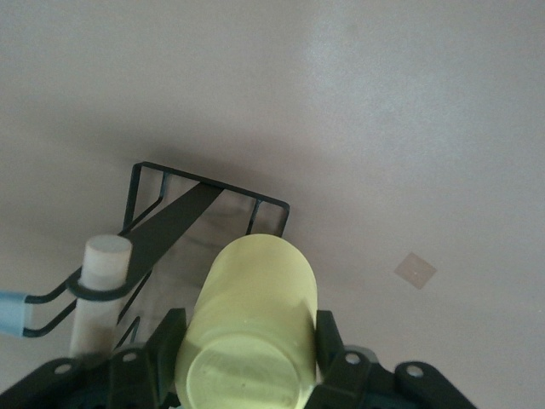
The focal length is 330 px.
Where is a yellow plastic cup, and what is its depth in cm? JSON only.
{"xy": [247, 355], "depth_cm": 11.8}
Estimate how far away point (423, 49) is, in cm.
23.8
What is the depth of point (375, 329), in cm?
29.8
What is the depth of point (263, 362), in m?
0.118
